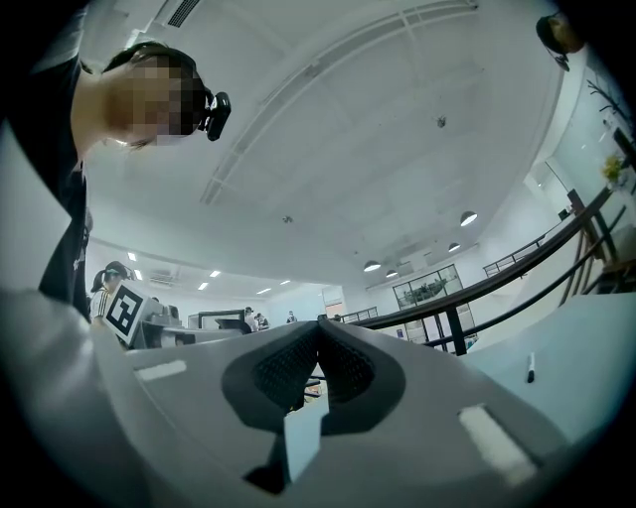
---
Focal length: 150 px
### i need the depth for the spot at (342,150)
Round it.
~2.5 metres.

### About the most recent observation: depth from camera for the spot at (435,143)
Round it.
~2.3 metres.

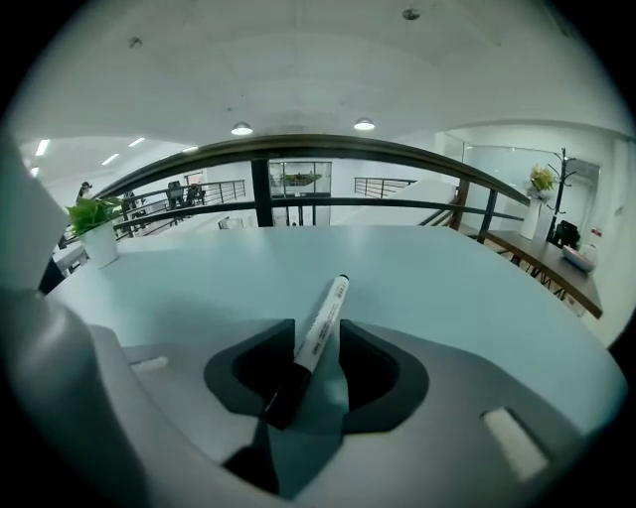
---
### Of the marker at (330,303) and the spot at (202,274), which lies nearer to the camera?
The marker at (330,303).

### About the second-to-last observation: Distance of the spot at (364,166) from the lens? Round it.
~2.8 metres.

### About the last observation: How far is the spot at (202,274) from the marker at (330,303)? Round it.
~0.2 metres.

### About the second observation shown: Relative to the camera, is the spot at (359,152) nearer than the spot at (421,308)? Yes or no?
No.

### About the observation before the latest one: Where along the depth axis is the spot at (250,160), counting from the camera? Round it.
~2.3 metres.

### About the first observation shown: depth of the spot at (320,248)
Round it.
~4.8 metres.

